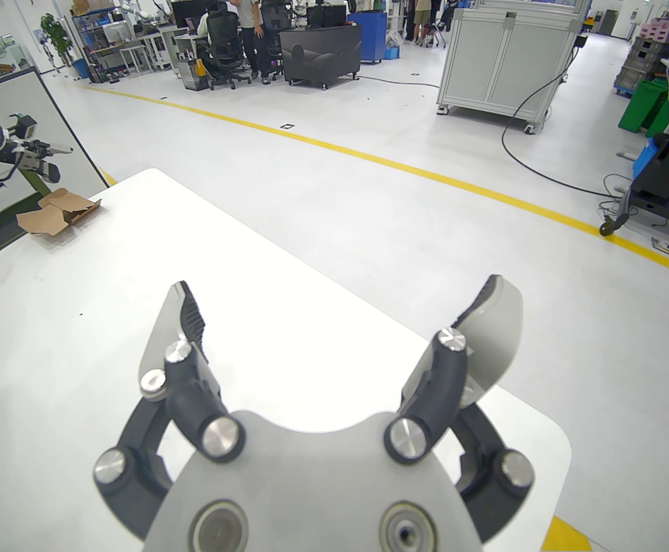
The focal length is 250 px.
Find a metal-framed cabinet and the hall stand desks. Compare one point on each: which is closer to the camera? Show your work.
Metal-framed cabinet: pixel (500, 57), depth ≈ 166.6 cm
Hall stand desks: pixel (318, 50), depth ≈ 260.9 cm
Depths: 166.6 < 260.9
Closer: metal-framed cabinet
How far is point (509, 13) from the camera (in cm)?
146.8
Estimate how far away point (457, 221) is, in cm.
140.0
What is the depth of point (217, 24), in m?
2.634
